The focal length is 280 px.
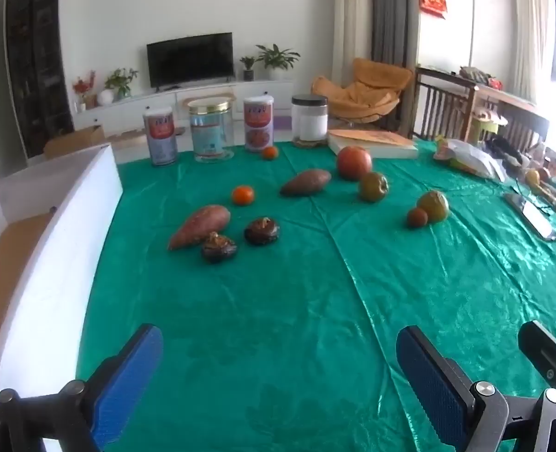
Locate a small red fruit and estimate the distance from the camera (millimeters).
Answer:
(416, 217), 373 millimeters

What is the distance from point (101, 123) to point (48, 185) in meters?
2.612

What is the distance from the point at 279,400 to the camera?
19.5 cm

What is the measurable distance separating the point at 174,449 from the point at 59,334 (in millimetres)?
146

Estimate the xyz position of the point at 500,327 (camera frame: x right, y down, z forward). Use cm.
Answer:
(25.2, 10.8, 23.3)

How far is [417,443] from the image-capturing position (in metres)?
0.153

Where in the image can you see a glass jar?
[211, 130]

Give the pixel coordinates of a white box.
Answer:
(51, 254)

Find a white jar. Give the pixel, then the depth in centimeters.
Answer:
(309, 120), 60.3 centimeters

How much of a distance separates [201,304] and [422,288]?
0.243 metres

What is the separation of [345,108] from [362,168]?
1.610 m

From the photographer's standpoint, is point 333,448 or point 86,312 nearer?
point 333,448

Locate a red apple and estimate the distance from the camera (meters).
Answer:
(354, 161), 0.478 meters

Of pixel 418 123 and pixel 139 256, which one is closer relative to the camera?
pixel 139 256

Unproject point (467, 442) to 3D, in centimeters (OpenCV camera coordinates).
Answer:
(4.6, 5.0, 4.1)

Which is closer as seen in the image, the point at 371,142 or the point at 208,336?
the point at 208,336

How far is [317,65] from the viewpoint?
8.790 ft

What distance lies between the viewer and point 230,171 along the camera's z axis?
1.752ft

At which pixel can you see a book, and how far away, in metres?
[374,143], 0.603 metres

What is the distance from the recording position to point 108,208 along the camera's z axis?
39.6cm

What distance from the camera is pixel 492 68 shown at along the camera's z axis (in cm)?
212.0

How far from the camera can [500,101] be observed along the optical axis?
2256 millimetres

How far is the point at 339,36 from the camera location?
92.76 inches
